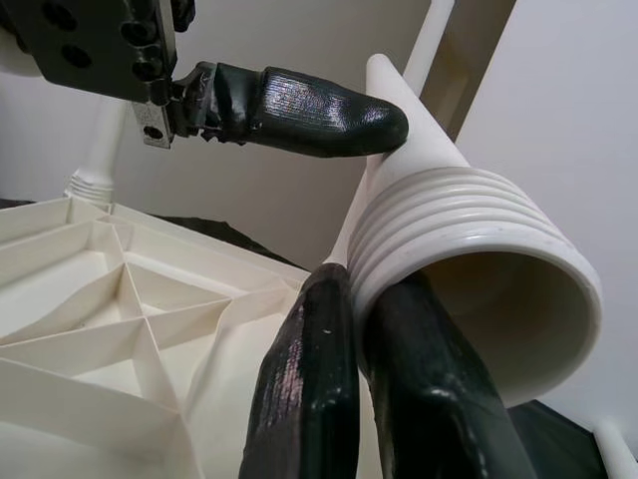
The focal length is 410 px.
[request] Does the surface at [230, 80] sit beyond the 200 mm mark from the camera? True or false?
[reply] False
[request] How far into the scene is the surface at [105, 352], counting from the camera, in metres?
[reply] 0.289 m
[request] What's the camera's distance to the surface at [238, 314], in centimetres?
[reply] 41.6 cm
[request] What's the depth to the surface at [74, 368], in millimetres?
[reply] 267 mm
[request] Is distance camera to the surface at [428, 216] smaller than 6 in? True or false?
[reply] True
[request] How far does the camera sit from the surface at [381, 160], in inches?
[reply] 5.6 in
